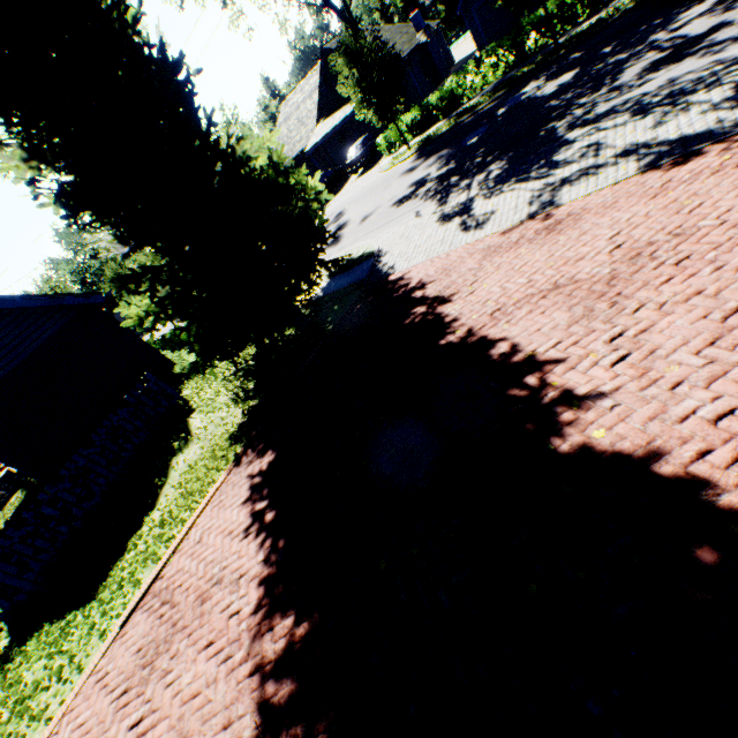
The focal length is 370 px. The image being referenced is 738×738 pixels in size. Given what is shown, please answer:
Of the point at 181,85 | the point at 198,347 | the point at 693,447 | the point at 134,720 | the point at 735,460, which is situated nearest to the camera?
the point at 735,460

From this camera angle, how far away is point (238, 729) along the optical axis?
11.8 feet

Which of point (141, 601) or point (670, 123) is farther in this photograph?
point (670, 123)

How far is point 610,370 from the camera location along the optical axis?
4.13 meters

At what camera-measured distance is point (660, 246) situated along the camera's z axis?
5.24 metres

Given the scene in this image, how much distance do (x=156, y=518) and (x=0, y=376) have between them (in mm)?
6936

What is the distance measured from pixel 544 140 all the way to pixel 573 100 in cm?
208

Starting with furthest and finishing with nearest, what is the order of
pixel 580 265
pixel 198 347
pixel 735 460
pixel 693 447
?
pixel 198 347 > pixel 580 265 > pixel 693 447 > pixel 735 460

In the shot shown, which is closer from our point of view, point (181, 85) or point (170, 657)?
point (170, 657)

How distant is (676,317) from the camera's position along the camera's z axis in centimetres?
416

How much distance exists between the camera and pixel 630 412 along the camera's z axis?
3.63 meters

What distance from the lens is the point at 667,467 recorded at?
3082mm

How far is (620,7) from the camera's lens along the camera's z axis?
14.4 meters

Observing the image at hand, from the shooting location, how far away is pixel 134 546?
784 centimetres

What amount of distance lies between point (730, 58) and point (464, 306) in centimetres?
781

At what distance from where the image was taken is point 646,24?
469 inches

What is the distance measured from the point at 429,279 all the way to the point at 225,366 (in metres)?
7.65

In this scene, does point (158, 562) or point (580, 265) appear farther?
point (158, 562)

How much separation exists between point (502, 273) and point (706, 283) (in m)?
3.41

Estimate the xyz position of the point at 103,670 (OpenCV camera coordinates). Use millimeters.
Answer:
(-3922, 4450, 5445)

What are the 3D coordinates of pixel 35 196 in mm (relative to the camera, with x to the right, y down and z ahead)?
(-7128, -3681, 7879)

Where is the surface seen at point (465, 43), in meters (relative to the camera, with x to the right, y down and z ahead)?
(10.91, -36.91, 41.81)

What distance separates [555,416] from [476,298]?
11.9ft
